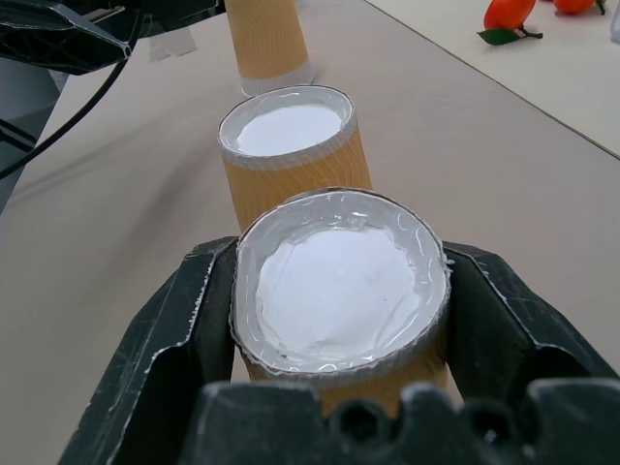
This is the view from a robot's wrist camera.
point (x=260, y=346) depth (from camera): 76 millimeters
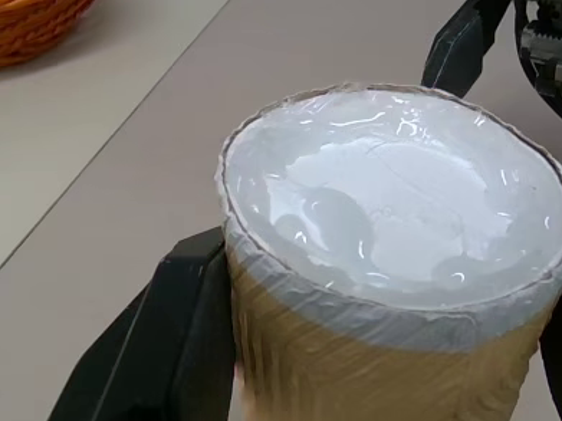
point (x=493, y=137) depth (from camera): 92 millimeters
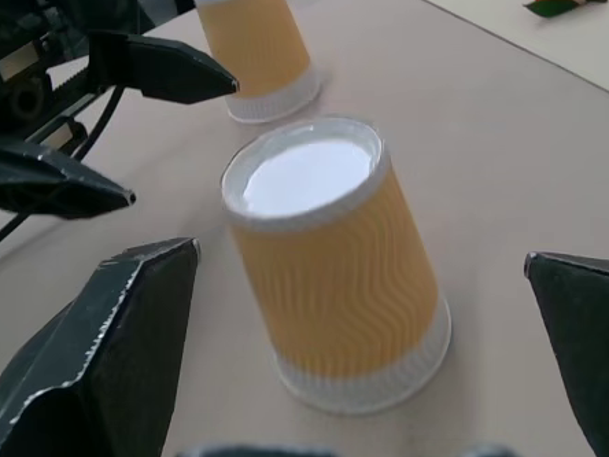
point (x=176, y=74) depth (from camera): 231 millimeters
